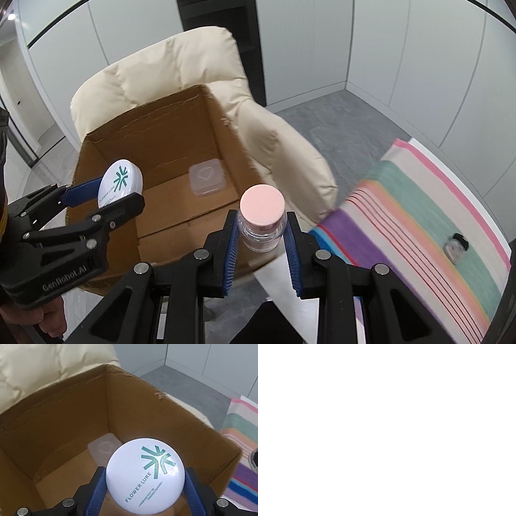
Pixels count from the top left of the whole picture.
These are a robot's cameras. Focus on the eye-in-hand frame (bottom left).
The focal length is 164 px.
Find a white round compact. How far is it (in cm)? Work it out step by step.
Location: (145, 476)
Edges: (107, 464), (183, 489)
Size in the image = √((183 − 107)² + (489 − 464)²) = 80 px
Physical size ≈ 5.6 cm
Depth = focal length × physical size ÷ size in the image = 164 × 5.6 ÷ 80 = 11.5 cm
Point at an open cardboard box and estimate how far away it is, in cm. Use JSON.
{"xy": [12, 441], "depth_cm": 23.3}
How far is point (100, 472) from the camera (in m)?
0.108
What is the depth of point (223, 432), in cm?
45.9
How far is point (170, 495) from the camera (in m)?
0.102
